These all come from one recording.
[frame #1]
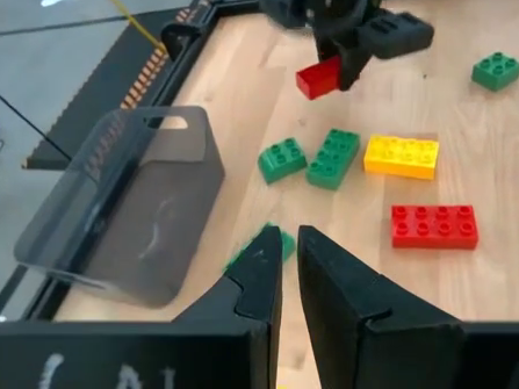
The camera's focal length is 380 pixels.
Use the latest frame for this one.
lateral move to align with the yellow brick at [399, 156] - Right: 12.8 cm
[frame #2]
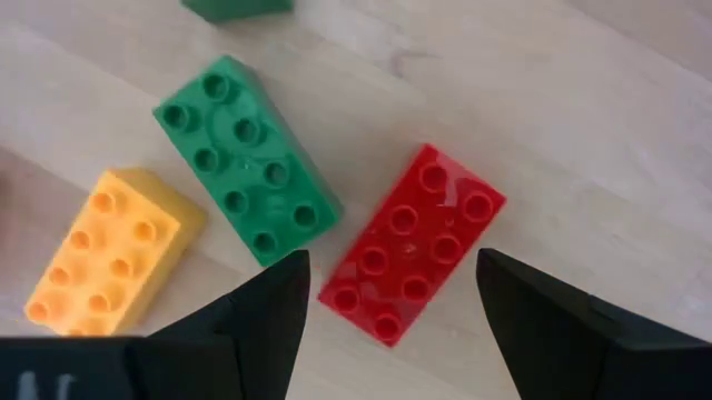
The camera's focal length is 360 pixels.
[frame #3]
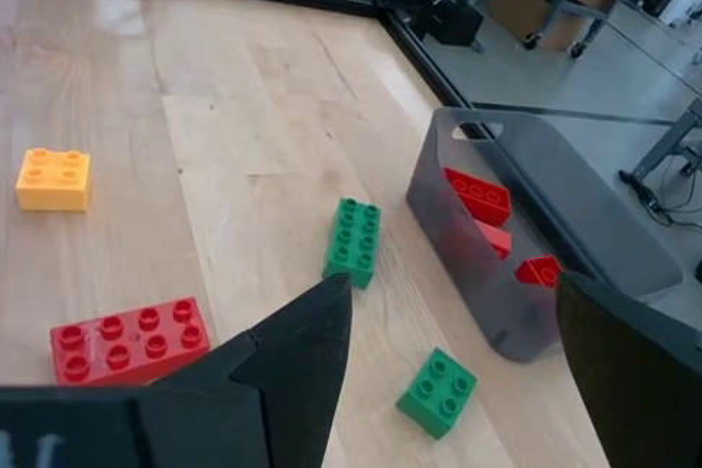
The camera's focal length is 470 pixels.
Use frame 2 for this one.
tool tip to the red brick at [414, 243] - 1.0 cm
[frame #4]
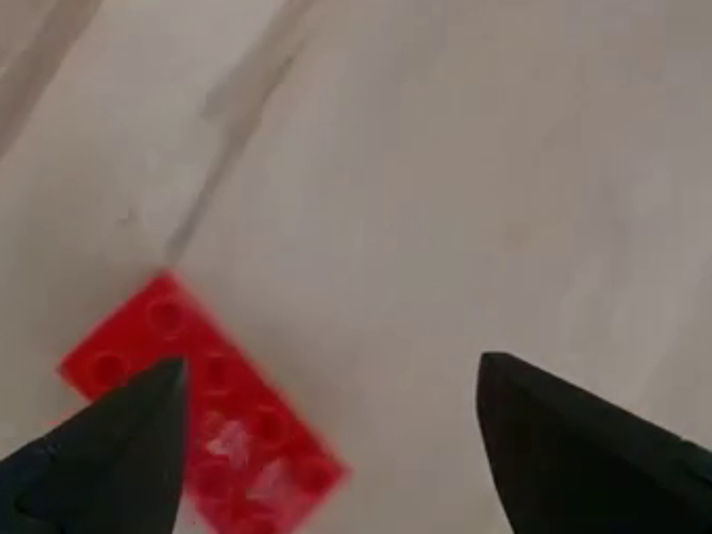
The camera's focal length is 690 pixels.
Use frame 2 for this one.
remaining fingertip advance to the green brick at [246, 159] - 1.4 cm
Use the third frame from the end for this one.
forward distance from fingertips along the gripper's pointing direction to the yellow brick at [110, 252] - 1.0 cm
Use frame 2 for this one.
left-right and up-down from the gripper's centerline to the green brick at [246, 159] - Left: 4.5 cm / up: 2.9 cm
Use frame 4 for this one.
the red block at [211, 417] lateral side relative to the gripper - Left
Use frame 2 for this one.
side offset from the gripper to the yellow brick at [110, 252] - Left: 9.3 cm
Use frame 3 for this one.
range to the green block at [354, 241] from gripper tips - 21.5 cm
